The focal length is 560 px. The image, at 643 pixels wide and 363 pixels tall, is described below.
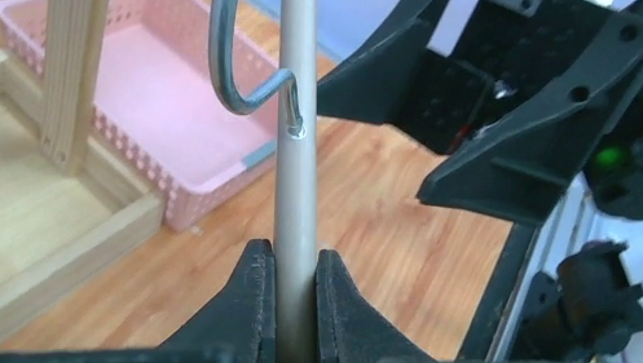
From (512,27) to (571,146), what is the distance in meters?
0.08

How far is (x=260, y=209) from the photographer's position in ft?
1.97

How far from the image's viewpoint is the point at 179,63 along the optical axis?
2.281ft

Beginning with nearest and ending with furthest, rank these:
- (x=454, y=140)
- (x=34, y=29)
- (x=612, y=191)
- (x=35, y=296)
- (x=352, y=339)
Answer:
(x=352, y=339)
(x=454, y=140)
(x=612, y=191)
(x=35, y=296)
(x=34, y=29)

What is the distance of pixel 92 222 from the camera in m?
0.51

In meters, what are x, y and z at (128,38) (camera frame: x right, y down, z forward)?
(-0.241, -0.179, 0.692)

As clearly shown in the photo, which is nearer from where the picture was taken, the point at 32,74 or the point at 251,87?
the point at 32,74

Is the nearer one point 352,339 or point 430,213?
point 352,339

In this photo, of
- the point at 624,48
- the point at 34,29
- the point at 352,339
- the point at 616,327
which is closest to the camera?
the point at 352,339

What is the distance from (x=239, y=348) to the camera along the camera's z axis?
0.08 meters

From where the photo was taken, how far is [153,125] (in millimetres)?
618

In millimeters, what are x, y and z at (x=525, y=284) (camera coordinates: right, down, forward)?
(241, 123, 665)

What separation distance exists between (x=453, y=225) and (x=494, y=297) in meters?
0.10

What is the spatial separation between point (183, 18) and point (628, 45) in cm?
55.1

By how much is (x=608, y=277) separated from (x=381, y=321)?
0.50 m

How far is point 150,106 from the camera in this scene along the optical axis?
2.082 ft

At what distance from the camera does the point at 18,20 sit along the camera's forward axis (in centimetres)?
56.2

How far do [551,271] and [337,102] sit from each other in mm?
530

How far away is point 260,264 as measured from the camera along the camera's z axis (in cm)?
12.3

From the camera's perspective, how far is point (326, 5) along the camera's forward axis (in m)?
0.89

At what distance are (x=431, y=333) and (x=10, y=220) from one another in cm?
42.0

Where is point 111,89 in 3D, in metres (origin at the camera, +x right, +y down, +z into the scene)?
(-0.239, -0.104, 0.628)

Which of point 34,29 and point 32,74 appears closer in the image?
point 32,74
